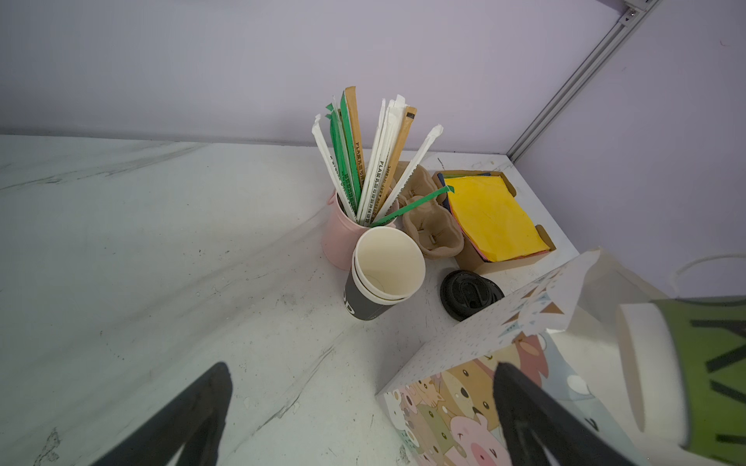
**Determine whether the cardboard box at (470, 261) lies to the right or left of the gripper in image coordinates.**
Right

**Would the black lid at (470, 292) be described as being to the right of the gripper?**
Yes

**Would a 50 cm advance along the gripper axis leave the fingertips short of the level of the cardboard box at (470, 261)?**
No

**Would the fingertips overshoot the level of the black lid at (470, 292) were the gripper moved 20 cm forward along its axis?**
No

